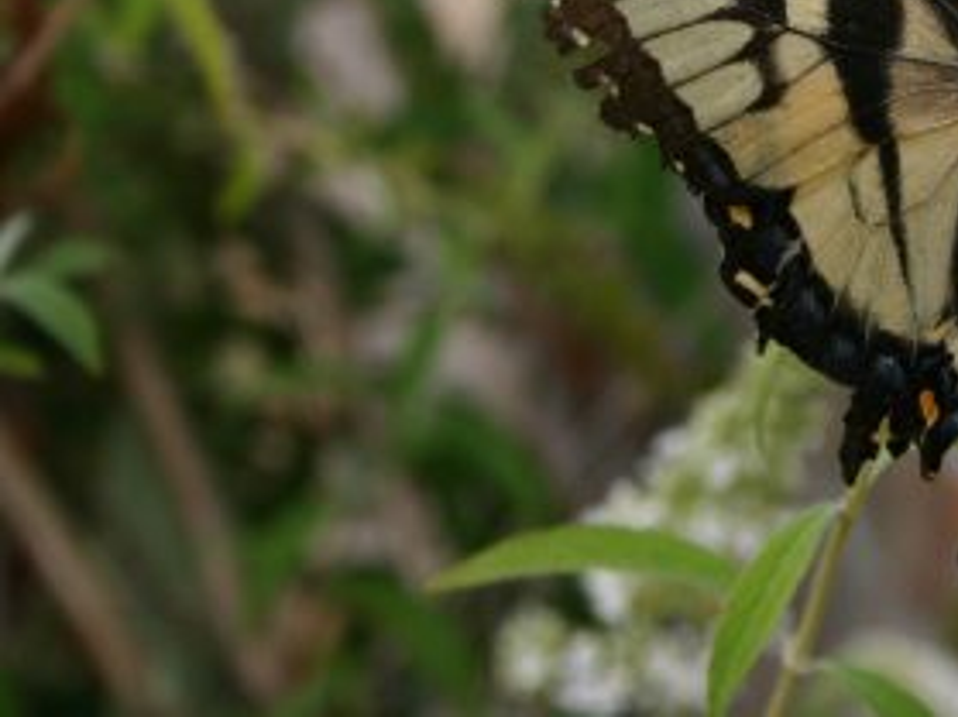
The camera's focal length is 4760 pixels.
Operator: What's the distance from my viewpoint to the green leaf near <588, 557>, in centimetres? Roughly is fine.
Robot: 40 centimetres
